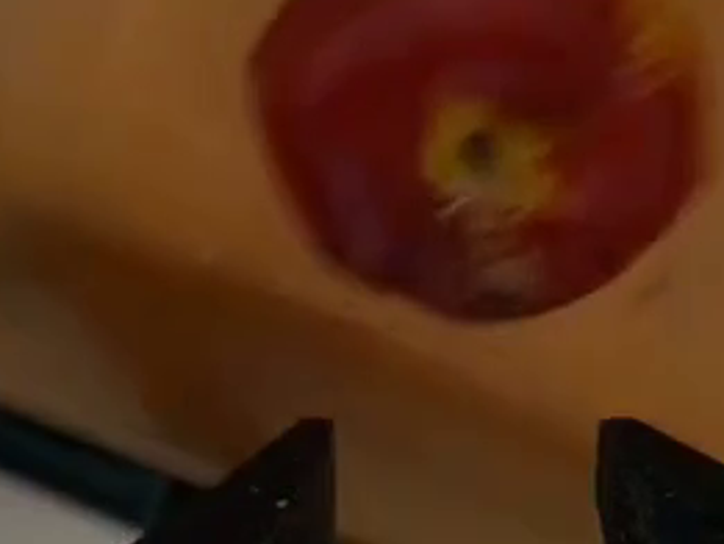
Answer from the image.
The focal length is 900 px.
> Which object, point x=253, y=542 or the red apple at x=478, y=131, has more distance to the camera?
The red apple at x=478, y=131
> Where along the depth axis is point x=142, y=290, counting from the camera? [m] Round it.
Around 0.23 m
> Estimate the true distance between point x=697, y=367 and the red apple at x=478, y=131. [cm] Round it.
Around 13 cm
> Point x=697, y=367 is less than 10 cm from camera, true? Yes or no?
No
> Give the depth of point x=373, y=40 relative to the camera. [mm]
Around 132 mm
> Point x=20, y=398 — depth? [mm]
Around 184 mm
